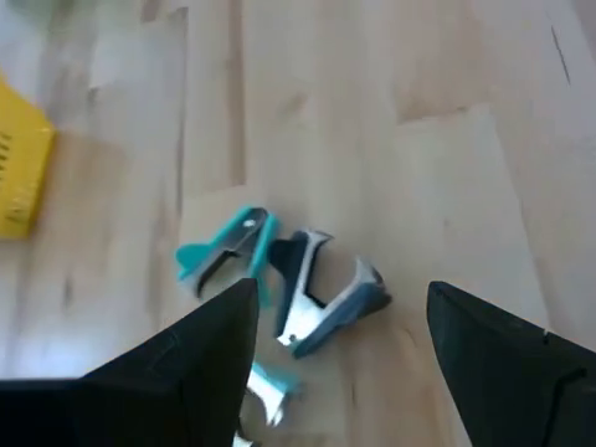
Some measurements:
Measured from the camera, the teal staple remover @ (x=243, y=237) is 21.4 cm away.
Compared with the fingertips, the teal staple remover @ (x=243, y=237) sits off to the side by 4.4 cm left.
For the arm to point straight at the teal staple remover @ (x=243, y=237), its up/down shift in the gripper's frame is 2.3 cm down.
